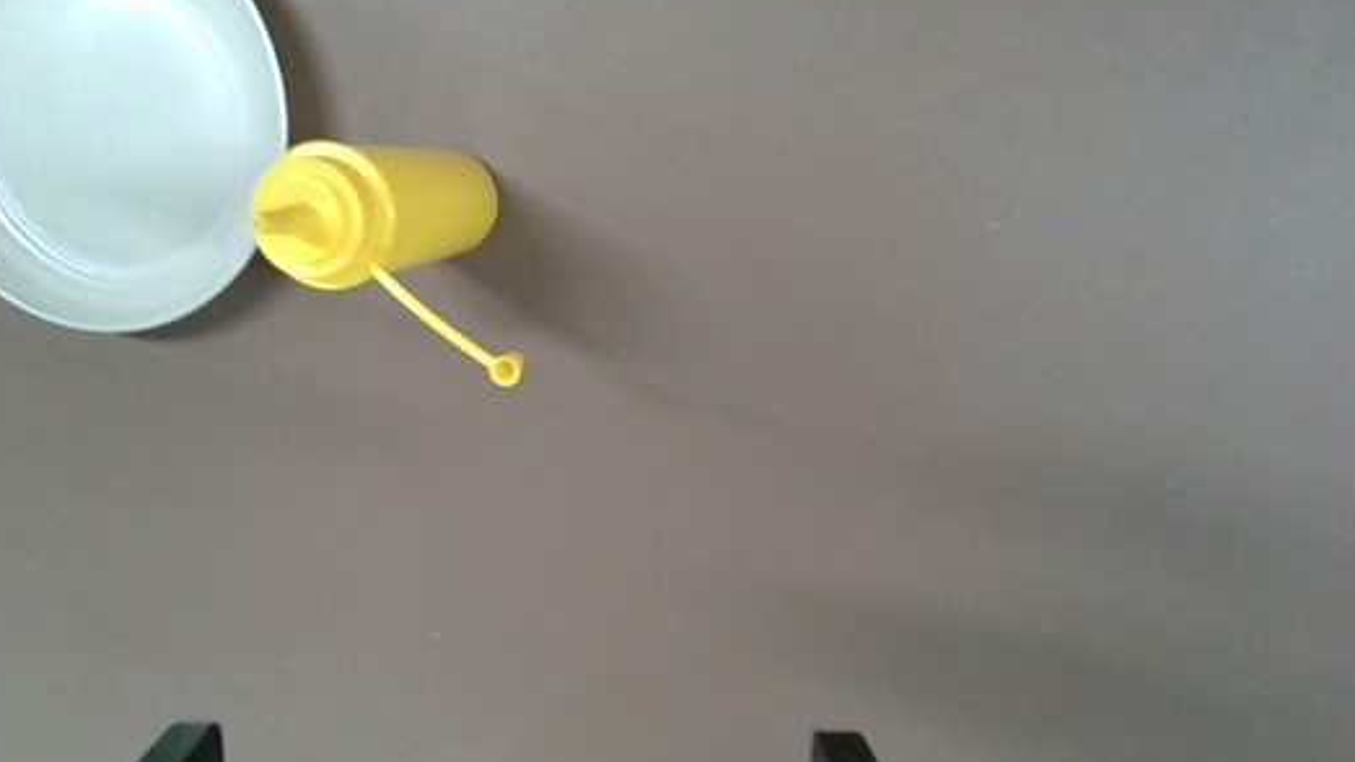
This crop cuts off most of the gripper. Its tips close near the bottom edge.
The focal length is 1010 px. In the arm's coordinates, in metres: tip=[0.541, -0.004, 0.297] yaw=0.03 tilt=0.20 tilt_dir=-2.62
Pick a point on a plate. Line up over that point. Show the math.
Plate: pixel (86, 97)
Where the gripper would land: (680, 379)
Gap right in the picture ≈ -0.278 m
Gap up in the picture ≈ 0.131 m
Picture right, in the arm's axes = (cos(yaw), sin(yaw)) = (cos(0.03), sin(0.03)) = (1.000, 0.030)
Picture up, in the arm's axes = (-sin(yaw), cos(yaw)) = (-0.030, 1.000)
Move = gap right × picture right + gap up × picture up = -0.278 × (1.000, 0.030) + 0.131 × (-0.030, 1.000) = (-0.282, 0.123) m
New position = tip + move = (0.541, -0.004) + (-0.282, 0.123) = (0.259, 0.119) m
Distance to move = √((-0.282)² + 0.123²) = 0.308 m
Lined up to begin with (within 0.02 m)? 0.308 ≥ 0.02, so no
